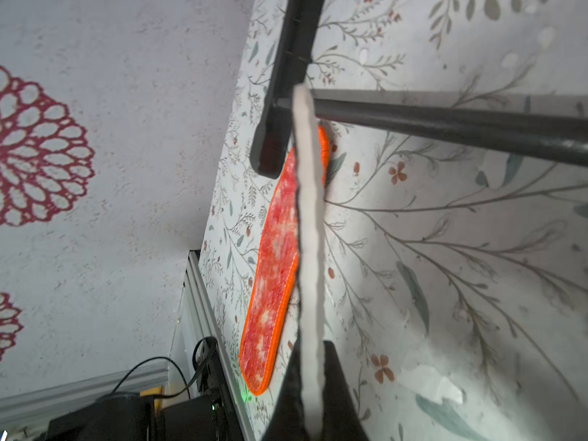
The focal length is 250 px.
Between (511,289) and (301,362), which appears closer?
(301,362)

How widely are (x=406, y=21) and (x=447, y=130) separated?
8.8cm

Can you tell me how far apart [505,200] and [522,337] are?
50mm

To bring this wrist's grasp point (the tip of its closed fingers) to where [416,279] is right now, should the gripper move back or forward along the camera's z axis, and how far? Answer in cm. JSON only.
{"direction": "forward", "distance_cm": 2.7}

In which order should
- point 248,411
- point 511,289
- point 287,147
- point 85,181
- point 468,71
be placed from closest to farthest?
1. point 511,289
2. point 468,71
3. point 287,147
4. point 248,411
5. point 85,181

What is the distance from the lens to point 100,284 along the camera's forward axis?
0.497 m

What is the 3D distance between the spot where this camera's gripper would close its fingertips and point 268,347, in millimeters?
146

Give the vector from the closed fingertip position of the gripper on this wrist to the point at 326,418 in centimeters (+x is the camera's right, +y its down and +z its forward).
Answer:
(0.0, -0.3, -3.4)

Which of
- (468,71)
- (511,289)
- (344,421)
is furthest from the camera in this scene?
(468,71)

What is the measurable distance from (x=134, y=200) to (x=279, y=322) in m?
0.390

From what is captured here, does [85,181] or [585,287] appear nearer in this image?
[585,287]

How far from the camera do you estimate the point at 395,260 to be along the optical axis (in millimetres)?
134

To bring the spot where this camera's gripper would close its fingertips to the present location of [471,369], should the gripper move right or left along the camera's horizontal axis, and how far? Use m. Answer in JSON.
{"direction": "right", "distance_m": 0.067}

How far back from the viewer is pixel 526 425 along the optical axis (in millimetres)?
84

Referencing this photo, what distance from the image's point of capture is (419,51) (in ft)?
0.439

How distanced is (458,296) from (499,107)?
0.079 metres

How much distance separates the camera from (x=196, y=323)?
0.447m

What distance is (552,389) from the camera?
79 millimetres

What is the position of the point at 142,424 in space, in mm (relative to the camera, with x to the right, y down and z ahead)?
(-144, 183, 254)

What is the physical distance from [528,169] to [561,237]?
26 millimetres

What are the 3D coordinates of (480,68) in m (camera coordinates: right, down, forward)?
(0.087, -0.066, 0.107)

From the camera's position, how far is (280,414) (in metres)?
0.063

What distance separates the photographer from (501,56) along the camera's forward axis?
100 millimetres

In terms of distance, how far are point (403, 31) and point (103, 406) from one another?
1.249 feet

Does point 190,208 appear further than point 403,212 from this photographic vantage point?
Yes

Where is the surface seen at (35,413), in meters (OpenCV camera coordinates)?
(-0.480, 0.336, 0.510)

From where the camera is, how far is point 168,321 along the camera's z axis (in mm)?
594
